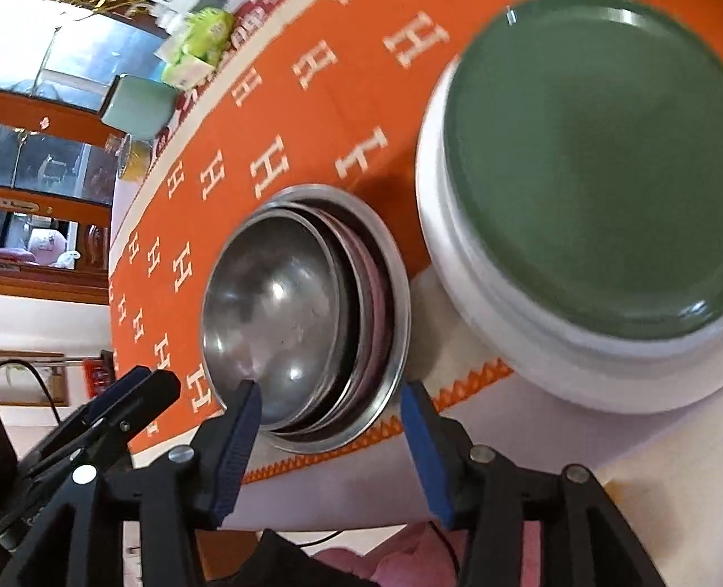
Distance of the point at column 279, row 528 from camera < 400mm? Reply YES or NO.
YES
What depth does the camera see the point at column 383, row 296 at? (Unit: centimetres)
15.7cm
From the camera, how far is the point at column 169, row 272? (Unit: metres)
0.396m
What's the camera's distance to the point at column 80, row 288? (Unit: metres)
1.061m
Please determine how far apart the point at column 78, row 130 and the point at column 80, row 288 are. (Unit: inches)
30.6in
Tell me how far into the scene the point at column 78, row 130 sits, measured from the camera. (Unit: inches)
22.4in
